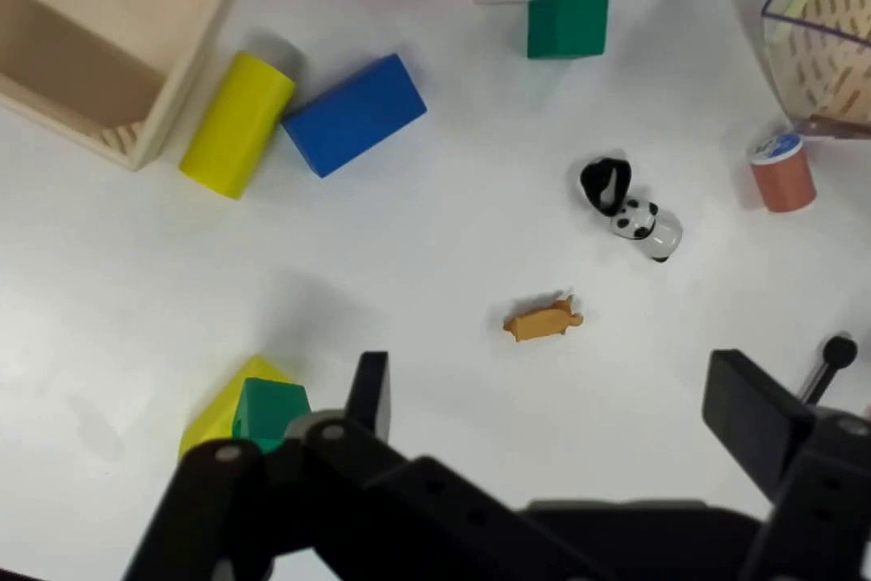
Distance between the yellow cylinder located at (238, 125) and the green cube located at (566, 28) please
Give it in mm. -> About 163 mm apart.
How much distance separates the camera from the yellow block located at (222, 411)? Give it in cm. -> I'd estimate 29.4 cm.
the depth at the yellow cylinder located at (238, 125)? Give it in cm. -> Maybe 25.6 cm.
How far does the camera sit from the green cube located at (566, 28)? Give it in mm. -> Somewhere near 288 mm.
